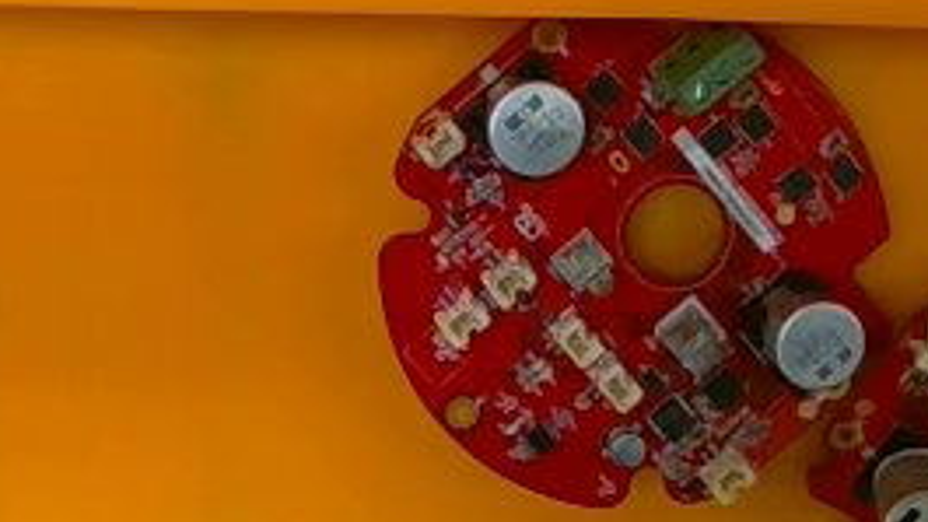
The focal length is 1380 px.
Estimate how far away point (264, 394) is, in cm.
26.1
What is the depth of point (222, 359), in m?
0.259
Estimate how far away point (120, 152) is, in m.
0.249
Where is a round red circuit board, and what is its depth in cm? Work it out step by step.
Location: (537, 334)
Opposite edges: (391, 245), (852, 285)
Span in the image = sqrt((852 - 391)^2 + (285 - 245)^2) = 463 px
Physical span ≈ 8.4 cm
Depth = focal length * physical span / span in the image = 1380 * 8.4 / 463 = 25.0 cm
